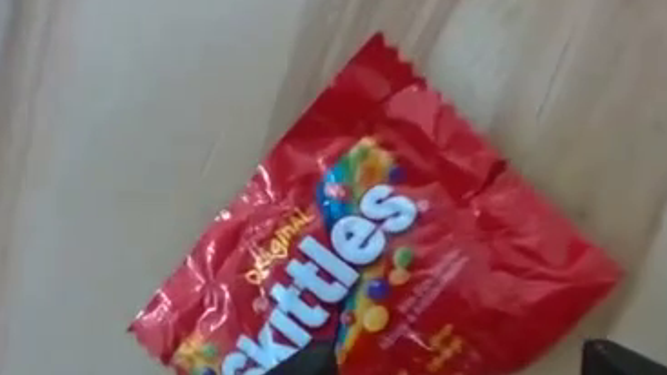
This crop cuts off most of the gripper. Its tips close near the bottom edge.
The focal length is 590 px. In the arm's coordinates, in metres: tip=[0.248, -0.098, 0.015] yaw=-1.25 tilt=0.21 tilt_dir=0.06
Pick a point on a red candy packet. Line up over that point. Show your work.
Red candy packet: pixel (386, 243)
Going straight down, the gripper lands at: (454, 343)
Gap right in the image: about -0.014 m
Gap up in the image: about 0.021 m
Image right, in the arm's axes = (cos(yaw), sin(yaw)) = (cos(-1.25), sin(-1.25)) = (0.315, -0.949)
Image up, in the arm's axes = (-sin(yaw), cos(yaw)) = (0.949, 0.315)
Move = gap right * image right + gap up * image up = -0.014 * (0.315, -0.949) + 0.021 * (0.949, 0.315) = (0.016, 0.020) m
Goal = tip + move = (0.248, -0.098) + (0.016, 0.020) = (0.264, -0.078) m
Length of the move = sqrt(0.016^2 + 0.020^2) = 0.026 m
Lined up already (within 0.02 m)? 0.026 >= 0.02, so no
